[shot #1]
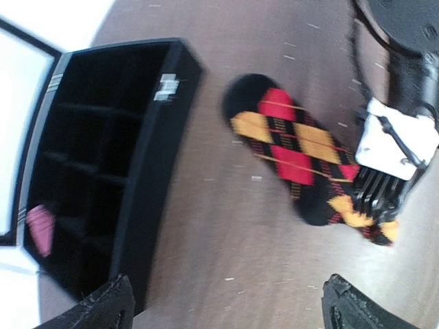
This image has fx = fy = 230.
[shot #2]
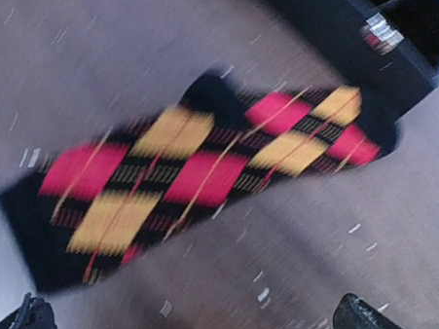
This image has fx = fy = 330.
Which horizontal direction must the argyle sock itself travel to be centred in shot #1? left
